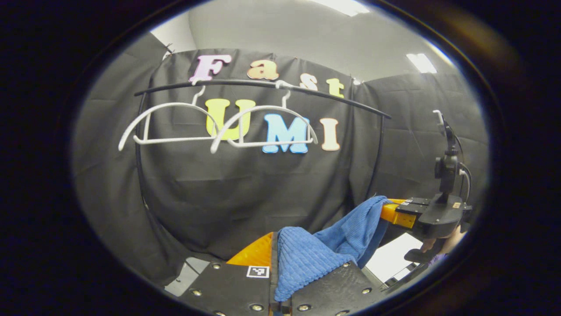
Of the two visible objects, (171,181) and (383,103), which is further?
(383,103)

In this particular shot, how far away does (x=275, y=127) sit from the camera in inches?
39.68

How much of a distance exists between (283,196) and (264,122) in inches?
25.69

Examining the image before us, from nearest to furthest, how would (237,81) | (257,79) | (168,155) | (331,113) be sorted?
(237,81) < (168,155) < (257,79) < (331,113)

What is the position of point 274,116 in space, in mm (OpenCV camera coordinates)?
(-44, -361, 985)

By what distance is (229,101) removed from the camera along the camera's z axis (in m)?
0.85

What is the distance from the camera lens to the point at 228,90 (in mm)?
827

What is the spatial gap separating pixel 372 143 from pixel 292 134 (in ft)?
2.24

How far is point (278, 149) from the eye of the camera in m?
1.01

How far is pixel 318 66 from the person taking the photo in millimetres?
982

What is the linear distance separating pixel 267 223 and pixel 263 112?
967 mm

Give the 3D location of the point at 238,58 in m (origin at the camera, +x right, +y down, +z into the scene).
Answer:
(-0.339, -0.933, 0.803)

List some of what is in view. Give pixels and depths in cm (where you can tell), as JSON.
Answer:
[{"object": "blue ribbed garment", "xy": [315, 250]}, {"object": "black rail", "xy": [263, 84], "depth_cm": 32.3}]

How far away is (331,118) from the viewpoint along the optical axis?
109.6cm

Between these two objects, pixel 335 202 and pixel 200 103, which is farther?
pixel 335 202

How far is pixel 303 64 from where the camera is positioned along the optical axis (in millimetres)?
944

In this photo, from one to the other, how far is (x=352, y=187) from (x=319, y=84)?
3.549ft

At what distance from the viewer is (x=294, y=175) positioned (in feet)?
3.56
